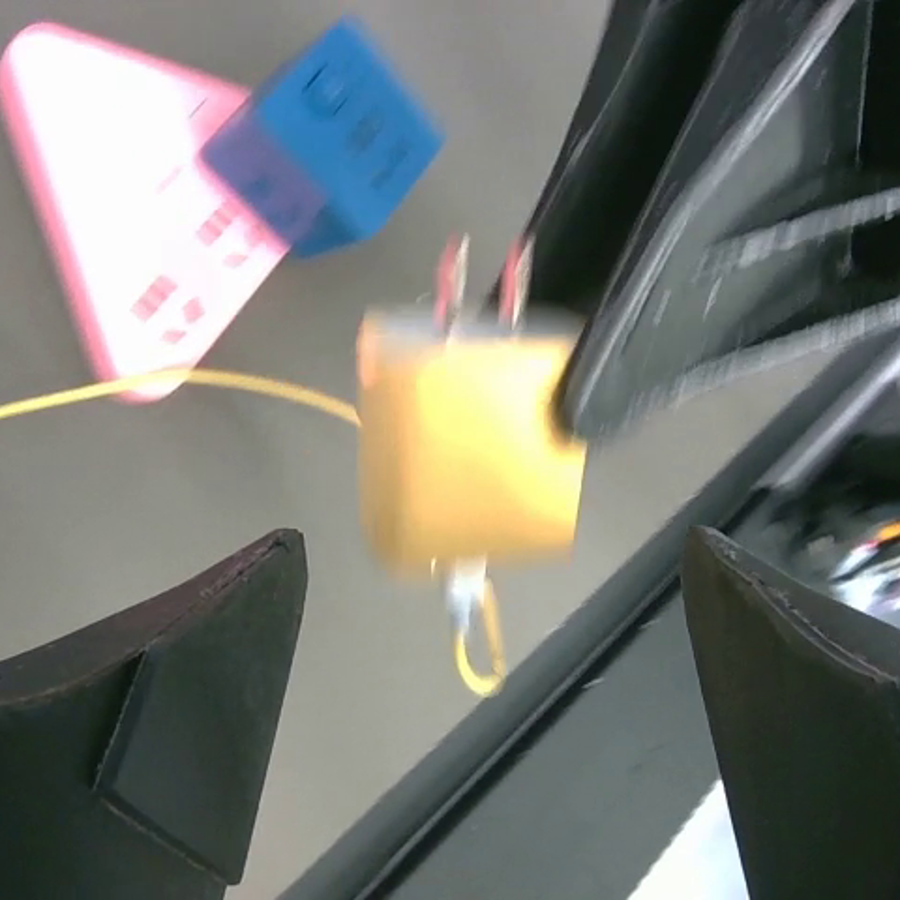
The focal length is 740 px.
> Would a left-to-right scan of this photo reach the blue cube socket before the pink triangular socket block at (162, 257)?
no
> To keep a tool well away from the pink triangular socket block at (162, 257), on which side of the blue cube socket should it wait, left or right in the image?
right
